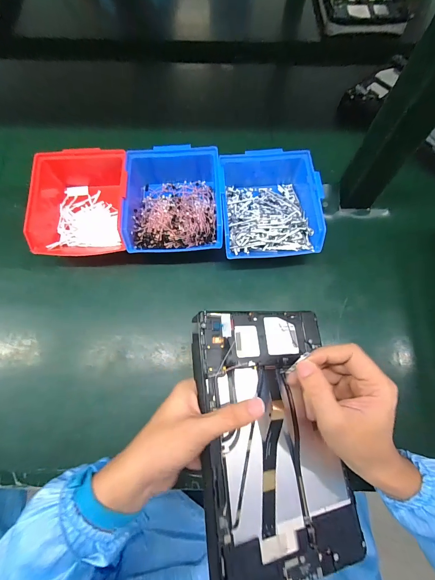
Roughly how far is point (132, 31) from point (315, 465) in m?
1.35

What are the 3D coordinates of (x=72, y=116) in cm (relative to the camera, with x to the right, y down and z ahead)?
(-51.7, -61.8, 103.0)

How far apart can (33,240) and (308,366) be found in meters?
0.35

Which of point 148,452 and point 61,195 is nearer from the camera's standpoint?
point 148,452

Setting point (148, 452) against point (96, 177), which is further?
point (96, 177)

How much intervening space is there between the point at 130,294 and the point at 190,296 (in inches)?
3.13

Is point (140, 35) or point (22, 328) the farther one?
point (140, 35)

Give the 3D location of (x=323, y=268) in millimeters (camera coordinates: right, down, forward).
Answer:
(145, -30, 395)

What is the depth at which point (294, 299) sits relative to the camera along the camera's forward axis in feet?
1.28

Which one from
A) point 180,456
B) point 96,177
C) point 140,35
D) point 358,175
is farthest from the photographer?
point 140,35

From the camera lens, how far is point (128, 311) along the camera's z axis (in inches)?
14.90

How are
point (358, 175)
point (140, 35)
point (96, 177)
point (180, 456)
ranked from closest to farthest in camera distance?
point (180, 456), point (358, 175), point (96, 177), point (140, 35)

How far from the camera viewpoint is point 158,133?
3.270 ft

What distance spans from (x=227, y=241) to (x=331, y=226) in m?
0.16

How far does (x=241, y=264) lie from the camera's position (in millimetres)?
397

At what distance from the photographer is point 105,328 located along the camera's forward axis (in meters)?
0.37

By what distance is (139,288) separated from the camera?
0.39m

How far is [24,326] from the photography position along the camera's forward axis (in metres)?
0.37

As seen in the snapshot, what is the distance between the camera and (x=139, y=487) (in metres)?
0.24

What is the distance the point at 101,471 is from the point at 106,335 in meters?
0.16

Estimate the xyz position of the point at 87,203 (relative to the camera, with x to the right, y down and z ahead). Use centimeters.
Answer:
(-18.9, -12.5, 42.1)

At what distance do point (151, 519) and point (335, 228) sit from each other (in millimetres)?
486

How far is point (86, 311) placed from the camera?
0.38m
